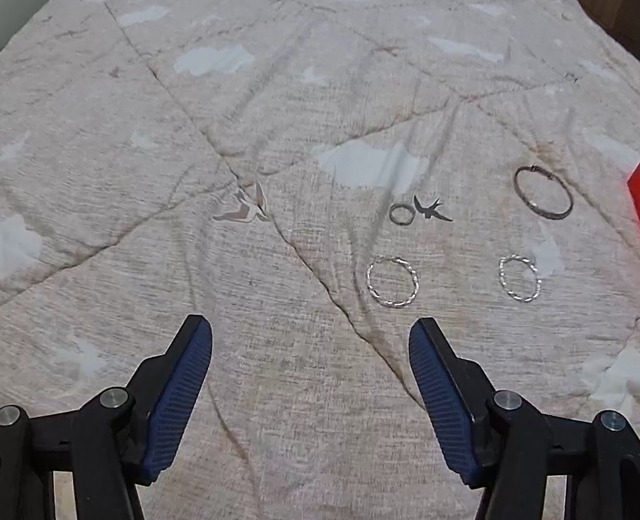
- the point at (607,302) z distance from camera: 27 cm
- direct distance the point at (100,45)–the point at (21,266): 40 cm
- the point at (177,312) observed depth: 25 cm
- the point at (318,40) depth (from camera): 46 cm
